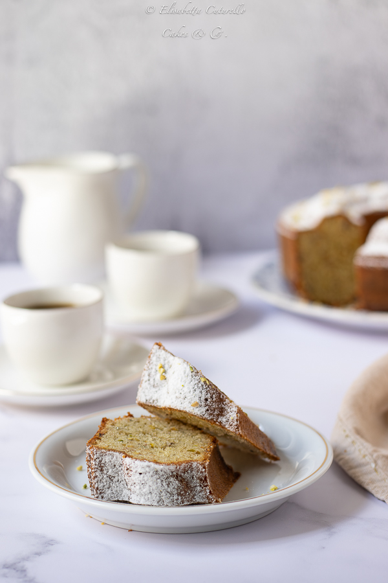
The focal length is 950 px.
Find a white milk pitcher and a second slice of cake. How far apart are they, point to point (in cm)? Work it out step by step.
White milk pitcher: pixel (72, 212), depth ≈ 84.5 cm
Second slice of cake: pixel (197, 403), depth ≈ 50.5 cm
Offset in the image plane ≈ 17.0 cm
Depth offset = 84.5 − 50.5 = 34.0 cm
Total distance = √(offset in the image plane² + depth offset²) = √(17.0² + 34.0²) = 38.0 cm
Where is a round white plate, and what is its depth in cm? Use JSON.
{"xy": [189, 519], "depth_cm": 47.2}
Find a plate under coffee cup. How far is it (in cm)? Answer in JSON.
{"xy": [191, 317], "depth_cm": 75.6}
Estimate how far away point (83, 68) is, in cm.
93.4
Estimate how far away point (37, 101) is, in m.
0.935
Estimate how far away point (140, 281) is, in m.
0.763
